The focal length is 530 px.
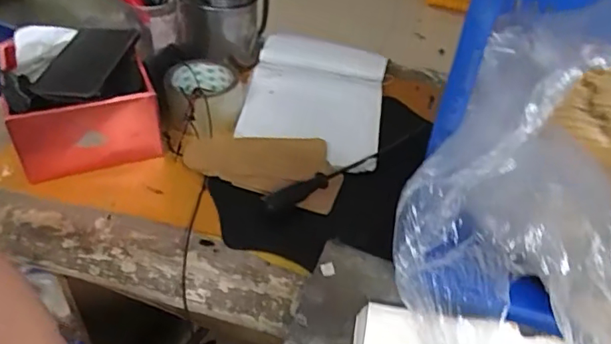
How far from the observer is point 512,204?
1.405 ft

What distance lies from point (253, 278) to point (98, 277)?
176mm

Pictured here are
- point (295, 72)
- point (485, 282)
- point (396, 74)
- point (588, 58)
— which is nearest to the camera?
point (588, 58)

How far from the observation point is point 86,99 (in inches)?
23.91

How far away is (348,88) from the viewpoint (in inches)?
30.38

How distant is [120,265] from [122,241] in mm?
26

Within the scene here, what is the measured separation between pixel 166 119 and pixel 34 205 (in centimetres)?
18.6

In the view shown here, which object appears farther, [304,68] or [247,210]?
[304,68]

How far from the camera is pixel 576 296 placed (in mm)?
309

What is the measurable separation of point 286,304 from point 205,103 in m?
0.281

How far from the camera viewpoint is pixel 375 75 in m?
0.799

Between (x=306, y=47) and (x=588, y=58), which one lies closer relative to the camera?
(x=588, y=58)

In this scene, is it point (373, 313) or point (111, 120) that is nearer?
point (373, 313)

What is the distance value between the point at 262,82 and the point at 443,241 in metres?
0.538

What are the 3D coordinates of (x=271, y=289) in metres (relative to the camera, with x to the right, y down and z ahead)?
(-0.035, 0.122, 0.554)

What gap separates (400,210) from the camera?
1.085ft

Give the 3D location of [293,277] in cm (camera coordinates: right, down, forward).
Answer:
(-1.2, 11.1, 55.9)

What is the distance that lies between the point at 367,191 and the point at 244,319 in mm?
194

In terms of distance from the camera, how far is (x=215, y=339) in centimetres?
100.2

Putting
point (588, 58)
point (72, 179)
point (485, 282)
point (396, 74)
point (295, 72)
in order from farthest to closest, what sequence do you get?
point (396, 74), point (295, 72), point (72, 179), point (485, 282), point (588, 58)

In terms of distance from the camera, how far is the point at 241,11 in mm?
789

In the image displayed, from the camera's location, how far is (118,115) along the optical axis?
634mm

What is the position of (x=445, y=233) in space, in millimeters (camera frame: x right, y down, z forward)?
(89, 39, 330)
